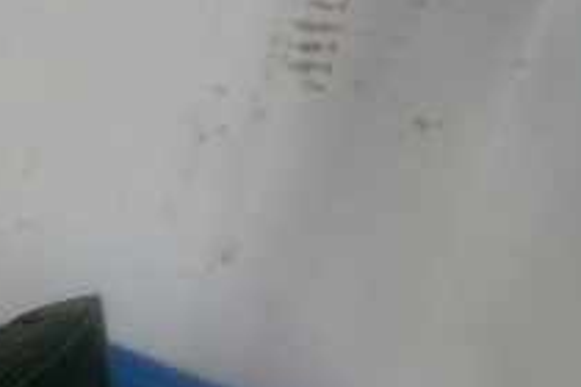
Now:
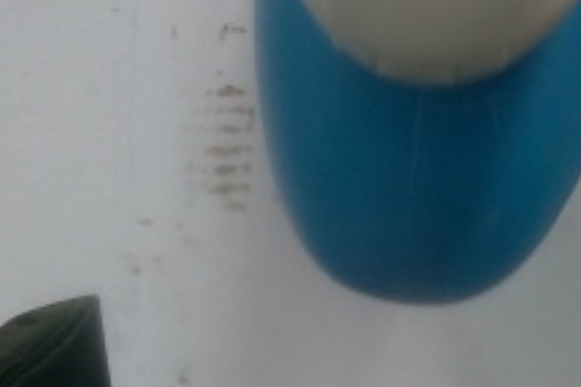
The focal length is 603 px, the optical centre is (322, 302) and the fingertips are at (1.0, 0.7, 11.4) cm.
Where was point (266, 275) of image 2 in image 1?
[331, 162]
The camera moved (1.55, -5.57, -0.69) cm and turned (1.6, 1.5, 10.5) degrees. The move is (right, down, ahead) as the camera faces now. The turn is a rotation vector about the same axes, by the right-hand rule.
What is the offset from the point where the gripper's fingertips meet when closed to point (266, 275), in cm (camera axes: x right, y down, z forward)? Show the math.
In image 1: (331, 162)
Lens distortion: small
Corrected for the turn = (331, 162) rotated by (-1.6, -1.5, -10.5) degrees = (291, 182)
Parallax in y = 182 − 275 = -93 px
Pixels from centre = 182 − 302 = -120 px
Depth = (focal length × move down − pixels from centre × move ahead) / parallax = (603 × (-5.57) − (-120) × (-0.69)) / (-93) = (-3358.71 − 82.8) / (-93) = -3441.51 / (-93) = 37.0 cm
Right of the camera = (x − centre x) × depth / focal length = (266 − 322) × 37.0 / 603 = -3.4 cm
Down from the camera = (y − centre y) × depth / focal length = (275 − 302) × 37.0 / 603 = -1.7 cm
Offset = (right, down, depth) − fingertips = (-3.4, -1.7, 37.0) − (1.0, 0.7, 11.4) = (-4.4, -2.4, 25.6) cm
Would closing now pinch that exact spot? no
